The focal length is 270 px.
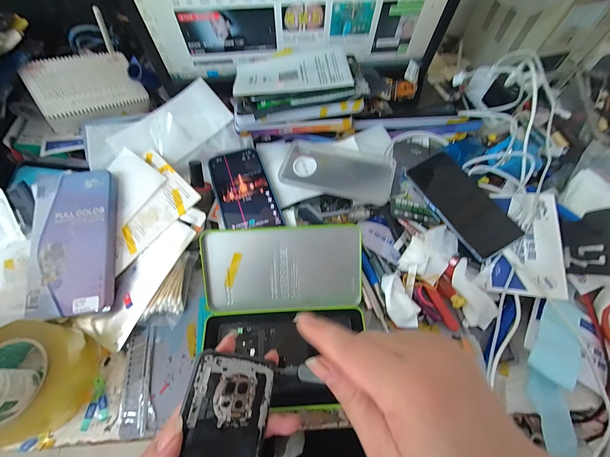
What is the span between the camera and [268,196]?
0.397m

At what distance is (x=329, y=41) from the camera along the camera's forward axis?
40.3 centimetres

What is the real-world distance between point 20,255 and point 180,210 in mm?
210

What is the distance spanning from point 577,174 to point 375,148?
0.278 metres

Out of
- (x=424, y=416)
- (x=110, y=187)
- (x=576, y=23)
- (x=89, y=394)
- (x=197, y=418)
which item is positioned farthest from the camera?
(x=576, y=23)

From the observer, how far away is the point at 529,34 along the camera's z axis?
1.450 feet

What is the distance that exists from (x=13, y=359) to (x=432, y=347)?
450 mm

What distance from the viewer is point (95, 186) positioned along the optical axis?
1.206 ft

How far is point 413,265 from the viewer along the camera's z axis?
0.344 m

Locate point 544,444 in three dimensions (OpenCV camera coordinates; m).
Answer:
(0.254, 0.230, 0.286)

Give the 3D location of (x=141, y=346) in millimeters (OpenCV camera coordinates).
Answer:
(-198, 143, 327)

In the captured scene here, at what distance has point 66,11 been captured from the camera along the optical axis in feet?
1.391

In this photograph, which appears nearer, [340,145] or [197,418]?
[197,418]

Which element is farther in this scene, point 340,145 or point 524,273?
point 340,145

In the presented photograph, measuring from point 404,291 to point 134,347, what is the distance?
33.9cm

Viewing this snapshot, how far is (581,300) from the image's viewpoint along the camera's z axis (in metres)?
0.343

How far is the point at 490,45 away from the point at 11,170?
83.6cm

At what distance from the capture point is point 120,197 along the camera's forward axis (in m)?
0.376

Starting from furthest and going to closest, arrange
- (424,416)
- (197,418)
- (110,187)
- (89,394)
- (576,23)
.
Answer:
1. (576,23)
2. (110,187)
3. (89,394)
4. (197,418)
5. (424,416)

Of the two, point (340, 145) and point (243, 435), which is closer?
point (243, 435)

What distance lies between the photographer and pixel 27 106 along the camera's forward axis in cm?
41.7

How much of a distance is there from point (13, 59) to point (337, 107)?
45.0 cm

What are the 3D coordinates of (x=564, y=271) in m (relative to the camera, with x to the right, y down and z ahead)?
(0.311, 0.052, 0.323)
